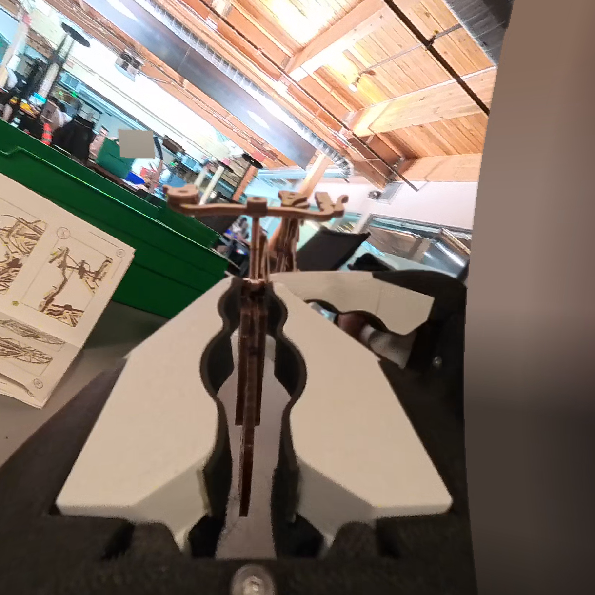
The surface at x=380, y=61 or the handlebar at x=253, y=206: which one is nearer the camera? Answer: handlebar at x=253, y=206
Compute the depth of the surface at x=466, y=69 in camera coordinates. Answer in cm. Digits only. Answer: 422.0
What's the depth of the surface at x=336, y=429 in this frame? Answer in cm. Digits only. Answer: 7.7
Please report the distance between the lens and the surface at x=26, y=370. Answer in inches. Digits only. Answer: 8.1
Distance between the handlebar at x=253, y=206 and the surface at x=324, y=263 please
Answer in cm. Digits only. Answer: 113.1
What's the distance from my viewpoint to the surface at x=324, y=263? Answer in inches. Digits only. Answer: 50.0
